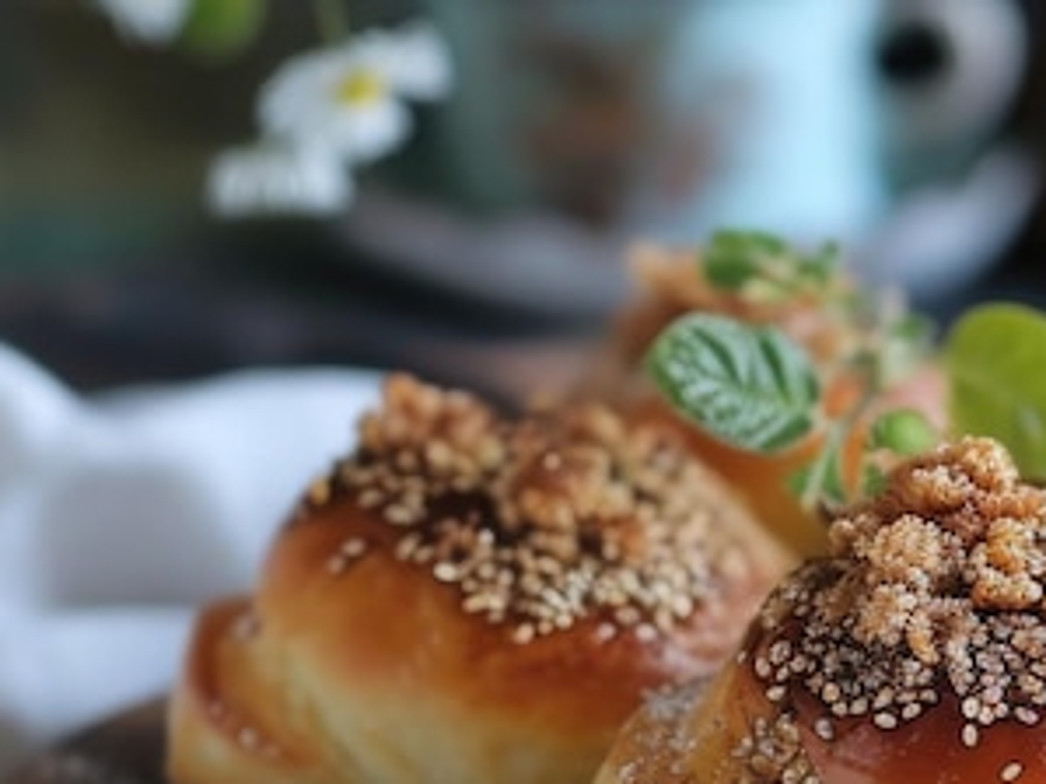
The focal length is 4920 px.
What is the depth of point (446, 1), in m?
0.934
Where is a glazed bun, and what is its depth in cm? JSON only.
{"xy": [974, 782], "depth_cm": 57.7}
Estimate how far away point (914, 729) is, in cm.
58.1
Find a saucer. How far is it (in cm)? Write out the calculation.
Pixel: (599, 260)
Edge pixels: (355, 253), (1026, 218)
Span in the image = √((1026 − 355)² + (253 − 218)²) = 672 px
Physical span ≈ 12.7 cm
Depth = focal length × physical span / span in the image = 4920 × 12.7 / 672 = 93.0 cm
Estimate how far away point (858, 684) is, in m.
0.586
